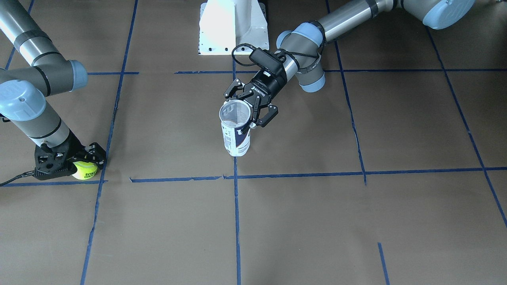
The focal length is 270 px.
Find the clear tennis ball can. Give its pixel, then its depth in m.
(234, 114), 0.741 m
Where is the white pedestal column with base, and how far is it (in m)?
(225, 25), 1.004 m
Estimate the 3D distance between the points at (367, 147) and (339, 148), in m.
0.095
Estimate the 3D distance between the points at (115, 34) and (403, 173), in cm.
113.3
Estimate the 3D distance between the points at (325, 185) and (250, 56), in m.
0.449
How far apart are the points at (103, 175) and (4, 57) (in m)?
0.614
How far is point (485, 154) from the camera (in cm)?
90.8
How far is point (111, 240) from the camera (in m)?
0.749
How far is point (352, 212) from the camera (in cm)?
80.8
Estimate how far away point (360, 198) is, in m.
0.822
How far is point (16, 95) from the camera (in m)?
0.521
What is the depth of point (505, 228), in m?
0.809
